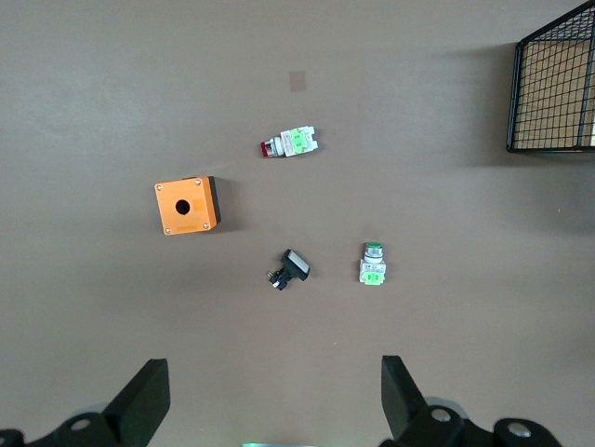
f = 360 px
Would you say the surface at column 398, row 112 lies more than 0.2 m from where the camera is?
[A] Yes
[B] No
A
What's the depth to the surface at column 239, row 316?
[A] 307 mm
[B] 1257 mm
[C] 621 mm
C
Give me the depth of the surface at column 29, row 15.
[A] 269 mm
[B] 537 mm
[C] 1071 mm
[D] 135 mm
B
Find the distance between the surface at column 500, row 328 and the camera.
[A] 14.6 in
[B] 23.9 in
B
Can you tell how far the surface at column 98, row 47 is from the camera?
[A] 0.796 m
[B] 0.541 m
B
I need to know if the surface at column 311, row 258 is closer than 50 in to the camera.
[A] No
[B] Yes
B
